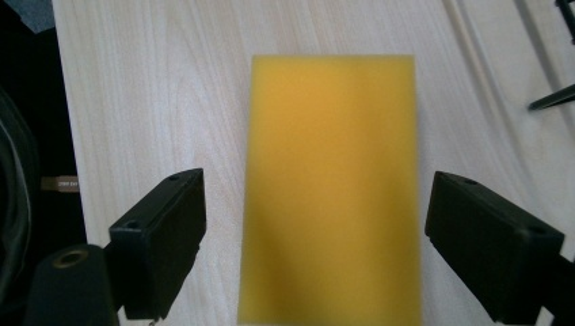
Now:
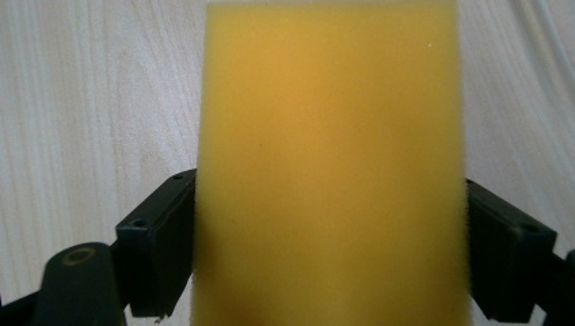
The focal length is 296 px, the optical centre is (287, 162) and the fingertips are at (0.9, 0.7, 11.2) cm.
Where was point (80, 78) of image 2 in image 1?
[149, 100]
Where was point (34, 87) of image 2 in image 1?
[114, 106]
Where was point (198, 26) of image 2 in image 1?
[236, 62]
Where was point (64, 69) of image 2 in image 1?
[137, 93]
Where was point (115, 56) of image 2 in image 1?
[175, 85]
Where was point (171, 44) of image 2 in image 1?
[216, 75]
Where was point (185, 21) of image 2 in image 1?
[226, 57]
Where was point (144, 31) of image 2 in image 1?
[196, 66]
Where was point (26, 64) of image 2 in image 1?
[109, 88]
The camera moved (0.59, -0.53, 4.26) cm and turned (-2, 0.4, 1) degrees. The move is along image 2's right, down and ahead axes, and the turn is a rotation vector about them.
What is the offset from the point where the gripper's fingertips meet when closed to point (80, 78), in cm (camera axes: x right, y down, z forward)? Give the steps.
Same point in image 1: (149, 100)
Lens distortion: small
With the camera's turn undone = (149, 100) rotated by (2, -0.4, -1) degrees = (144, 91)
Disparity in x = 144 − 80 = 64 px
Pixels from centre = 144 − 287 = -143 px
Depth = (focal length × move right − pixels from centre × move ahead) ÷ disparity = (296 × 0.59 − (-143) × 4.26) ÷ 64 = (174.64 − (-609.18)) ÷ 64 = 783.82 ÷ 64 = 12.2 cm
Right of the camera = (x − centre x) × depth ÷ focal length = (80 − 287) × 12.2 ÷ 296 = -8.5 cm
Down from the camera = (y − centre y) × depth ÷ focal length = (78 − 162) × 12.2 ÷ 296 = -3.5 cm
Offset = (right, down, depth) − fingertips = (-8.5, -3.5, 12.2) − (0.9, 0.7, 11.2) = (-9.4, -4.2, 1.0) cm
Between the fingers? no
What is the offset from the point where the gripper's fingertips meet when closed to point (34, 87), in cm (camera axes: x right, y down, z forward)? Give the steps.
Same point in image 1: (114, 106)
Lens distortion: small
With the camera's turn undone = (114, 106) rotated by (2, -0.4, -1) degrees = (109, 98)
Disparity in x = 109 − 34 = 75 px
Pixels from centre = 109 − 287 = -178 px
Depth = (focal length × move right − pixels from centre × move ahead) ÷ disparity = (296 × 0.59 − (-178) × 4.26) ÷ 75 = (174.64 − (-758.28)) ÷ 75 = 932.92 ÷ 75 = 12.4 cm
Right of the camera = (x − centre x) × depth ÷ focal length = (34 − 287) × 12.4 ÷ 296 = -10.6 cm
Down from the camera = (y − centre y) × depth ÷ focal length = (87 − 162) × 12.4 ÷ 296 = -3.1 cm
Offset = (right, down, depth) − fingertips = (-10.6, -3.1, 12.4) − (0.9, 0.7, 11.2) = (-11.5, -3.8, 1.2) cm
Between the fingers? no
